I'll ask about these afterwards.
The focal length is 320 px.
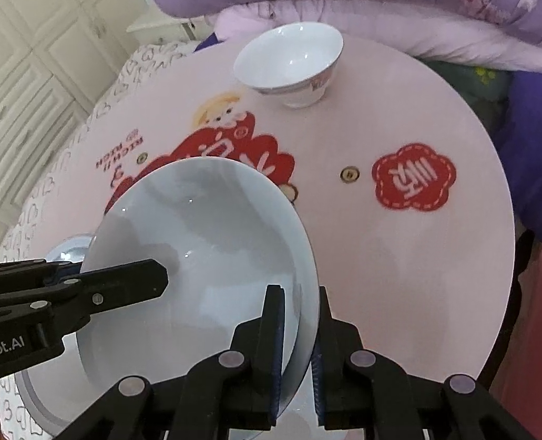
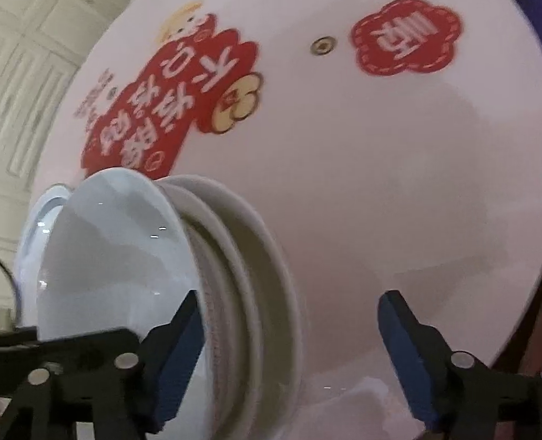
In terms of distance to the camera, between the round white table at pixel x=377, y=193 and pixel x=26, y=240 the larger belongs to pixel x=26, y=240.
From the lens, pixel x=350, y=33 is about 0.18 metres away.
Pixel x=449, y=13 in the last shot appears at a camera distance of 0.14 metres.
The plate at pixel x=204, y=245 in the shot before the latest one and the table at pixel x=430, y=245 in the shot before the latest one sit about 0.16 metres from each other.
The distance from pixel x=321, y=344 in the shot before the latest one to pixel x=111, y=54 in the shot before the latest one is 2.02 metres.
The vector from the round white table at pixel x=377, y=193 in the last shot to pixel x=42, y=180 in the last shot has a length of 0.44 metres.
